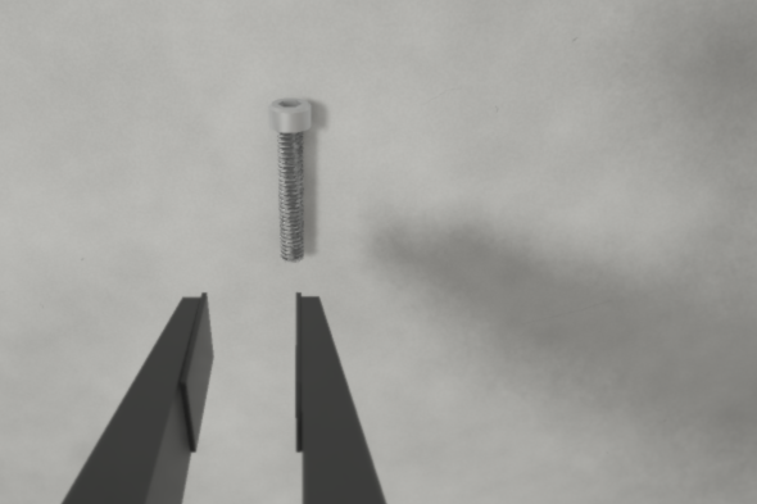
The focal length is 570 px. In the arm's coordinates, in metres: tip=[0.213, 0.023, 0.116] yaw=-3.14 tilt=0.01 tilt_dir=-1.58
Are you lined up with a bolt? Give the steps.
Bolt: pixel (290, 172)
Spot straight below the gripper: (269, 177)
Offset right in the image ≈ 0.007 m
Offset up in the image ≈ 0.006 m
Image right, in the arm's axes = (cos(yaw), sin(yaw)) = (cos(-3.14), sin(-3.14)) = (-1.000, -0.002)
Image up, in the arm's axes = (-sin(yaw), cos(yaw)) = (0.002, -1.000)
Move = offset right × image right + offset up × image up = 0.007 × (-1.000, -0.002) + 0.006 × (0.002, -1.000) = (-0.007, -0.006) m
Goal = tip + move = (0.213, 0.023) + (-0.007, -0.006) = (0.206, 0.017) m
Distance to move = √((-0.007)² + (-0.006)²) = 0.009 m
Lined up (within 0.02 m)? 0.009 < 0.02, so yes
